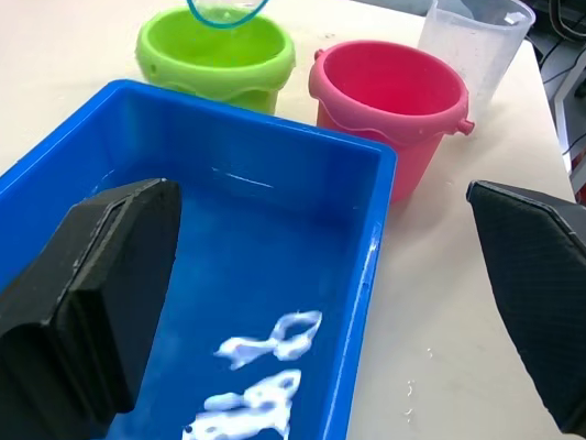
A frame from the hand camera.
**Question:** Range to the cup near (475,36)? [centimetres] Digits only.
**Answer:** 36.3

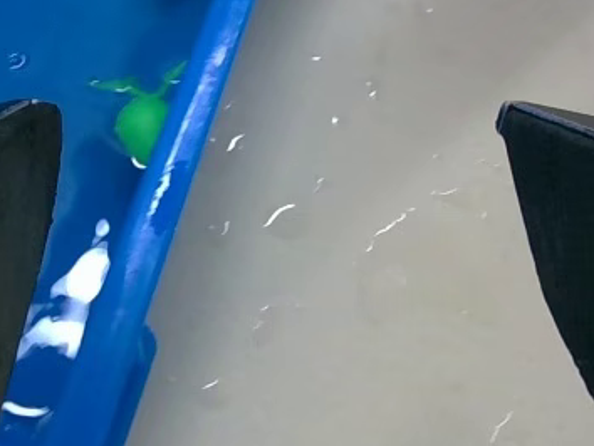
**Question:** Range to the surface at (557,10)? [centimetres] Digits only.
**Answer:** 27.7

